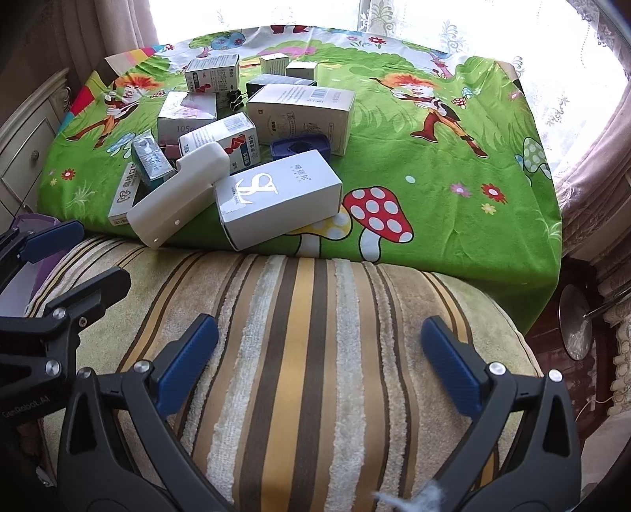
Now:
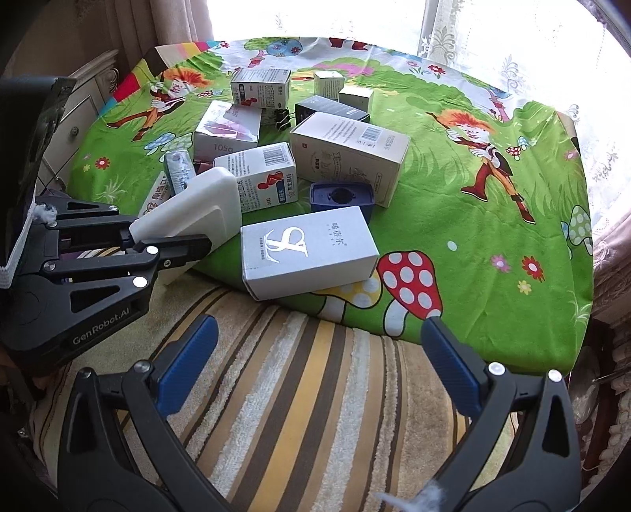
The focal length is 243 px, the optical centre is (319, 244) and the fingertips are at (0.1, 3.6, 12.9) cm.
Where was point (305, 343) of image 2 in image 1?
[289, 274]
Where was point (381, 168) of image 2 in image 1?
[332, 118]
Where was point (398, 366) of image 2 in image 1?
[383, 279]
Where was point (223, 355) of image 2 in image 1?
[213, 299]
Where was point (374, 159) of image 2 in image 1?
[325, 111]
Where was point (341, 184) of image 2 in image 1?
[298, 139]
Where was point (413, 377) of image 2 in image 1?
[400, 286]
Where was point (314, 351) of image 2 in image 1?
[299, 277]
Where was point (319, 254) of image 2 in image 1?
[288, 190]
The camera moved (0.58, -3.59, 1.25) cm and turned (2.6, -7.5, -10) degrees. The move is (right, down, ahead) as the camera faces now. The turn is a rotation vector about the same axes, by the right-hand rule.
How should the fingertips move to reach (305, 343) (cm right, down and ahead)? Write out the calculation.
Match in image 1: (289, 274)
Lens distortion: too large to triangulate
Depth ≈ 13.5 cm
Right of the camera ≈ -0.8 cm
Down from the camera ≈ 5.9 cm
From the fingertips = (right, down, depth) − fingertips = (-0.8, 5.9, 13.5) − (0.1, 3.6, 12.9) = (-0.9, 2.3, 0.6) cm
Between the fingers? no
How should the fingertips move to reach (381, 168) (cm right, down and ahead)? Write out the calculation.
Match in image 1: (332, 118)
Lens distortion: too large to triangulate
Depth ≈ 18.1 cm
Right of the camera ≈ 4.9 cm
Down from the camera ≈ -6.0 cm
From the fingertips = (right, down, depth) − fingertips = (4.9, -6.0, 18.1) − (0.1, 3.6, 12.9) = (4.8, -9.6, 5.2) cm
Between the fingers? no
